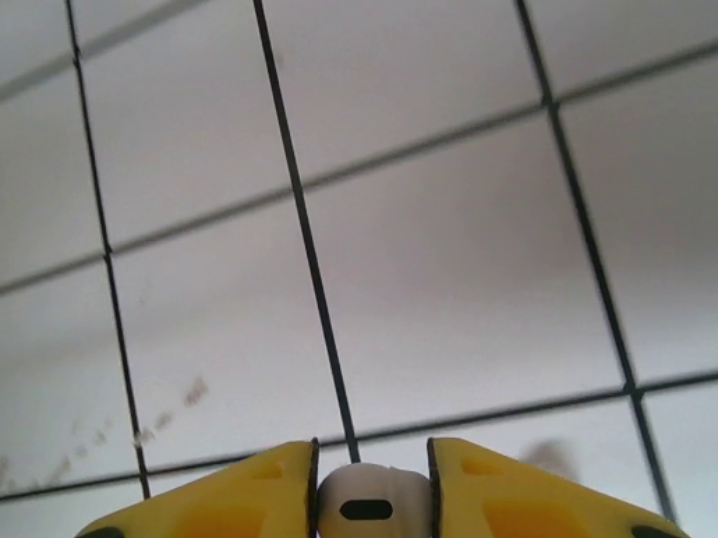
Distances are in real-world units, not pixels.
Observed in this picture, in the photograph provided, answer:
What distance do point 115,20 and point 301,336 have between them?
7.00 inches

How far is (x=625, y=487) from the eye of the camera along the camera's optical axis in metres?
0.174

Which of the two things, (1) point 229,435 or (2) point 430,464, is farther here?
(1) point 229,435

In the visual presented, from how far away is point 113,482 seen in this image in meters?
0.244

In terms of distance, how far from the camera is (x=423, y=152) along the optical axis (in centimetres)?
20.5

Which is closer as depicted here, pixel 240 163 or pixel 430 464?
pixel 430 464

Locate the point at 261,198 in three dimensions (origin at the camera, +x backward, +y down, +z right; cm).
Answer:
(-22.7, -2.9, -4.0)

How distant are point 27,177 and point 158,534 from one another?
0.265 metres

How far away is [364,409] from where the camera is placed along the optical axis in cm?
20.6

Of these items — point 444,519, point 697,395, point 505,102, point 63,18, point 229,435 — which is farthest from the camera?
point 63,18

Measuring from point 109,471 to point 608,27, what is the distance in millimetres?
268

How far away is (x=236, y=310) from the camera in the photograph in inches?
8.96

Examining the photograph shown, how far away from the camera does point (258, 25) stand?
0.233 m

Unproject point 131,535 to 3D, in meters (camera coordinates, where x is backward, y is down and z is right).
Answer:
(-0.062, 0.030, -0.026)

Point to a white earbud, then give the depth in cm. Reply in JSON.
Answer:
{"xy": [372, 512], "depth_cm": 8.6}

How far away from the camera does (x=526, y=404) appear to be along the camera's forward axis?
0.611 ft

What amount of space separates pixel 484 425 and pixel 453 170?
91mm

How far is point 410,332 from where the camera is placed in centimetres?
20.2
